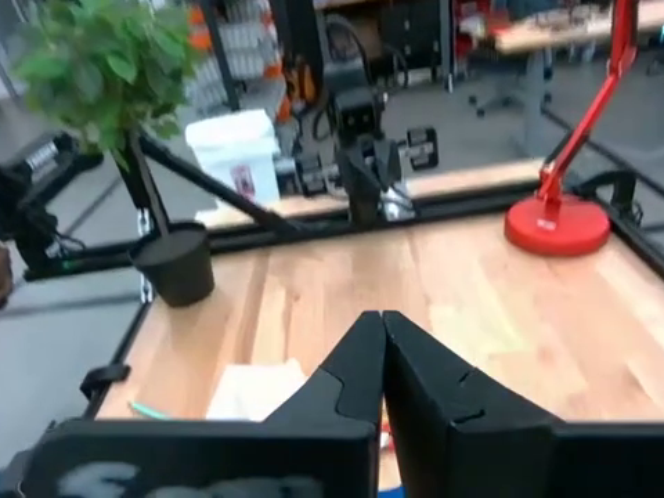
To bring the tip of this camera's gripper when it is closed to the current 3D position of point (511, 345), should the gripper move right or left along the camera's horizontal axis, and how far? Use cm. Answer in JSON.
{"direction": "right", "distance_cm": 19.7}

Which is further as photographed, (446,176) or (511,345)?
(446,176)

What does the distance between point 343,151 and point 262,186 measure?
171.1cm

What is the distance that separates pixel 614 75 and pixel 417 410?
0.762 metres

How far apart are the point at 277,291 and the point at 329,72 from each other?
31.9 centimetres

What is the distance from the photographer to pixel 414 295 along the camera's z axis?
62.2 centimetres

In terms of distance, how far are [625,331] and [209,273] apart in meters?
0.560

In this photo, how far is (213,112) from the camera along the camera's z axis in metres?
2.768

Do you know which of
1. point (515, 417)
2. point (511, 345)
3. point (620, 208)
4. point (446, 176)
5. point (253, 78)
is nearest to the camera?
point (515, 417)

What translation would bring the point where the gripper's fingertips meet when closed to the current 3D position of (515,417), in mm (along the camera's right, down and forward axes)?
(12, 3, -51)

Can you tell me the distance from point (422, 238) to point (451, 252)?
0.199ft

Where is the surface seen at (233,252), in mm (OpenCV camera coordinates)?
(-176, 6, 800)

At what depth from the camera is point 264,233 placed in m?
0.801

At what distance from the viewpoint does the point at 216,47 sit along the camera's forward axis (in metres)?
2.535

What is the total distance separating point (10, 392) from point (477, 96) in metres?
3.805

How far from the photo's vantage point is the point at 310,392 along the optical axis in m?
0.065

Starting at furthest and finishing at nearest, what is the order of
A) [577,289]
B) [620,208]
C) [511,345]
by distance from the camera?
[620,208]
[577,289]
[511,345]

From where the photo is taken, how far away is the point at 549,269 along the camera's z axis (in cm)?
61.9

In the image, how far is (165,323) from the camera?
662mm

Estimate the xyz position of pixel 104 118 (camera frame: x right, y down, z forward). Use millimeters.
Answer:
(-247, -142, 486)

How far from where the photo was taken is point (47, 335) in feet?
6.835

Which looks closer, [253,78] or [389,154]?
[389,154]

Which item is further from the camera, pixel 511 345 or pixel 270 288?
pixel 270 288

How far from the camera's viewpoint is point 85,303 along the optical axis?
2.257 metres

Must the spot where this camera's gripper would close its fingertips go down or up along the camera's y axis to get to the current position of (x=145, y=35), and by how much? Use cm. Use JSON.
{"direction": "up", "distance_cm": 24.4}

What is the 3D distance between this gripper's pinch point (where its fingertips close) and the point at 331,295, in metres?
0.546

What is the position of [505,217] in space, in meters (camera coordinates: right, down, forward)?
(0.277, -0.049, 0.711)
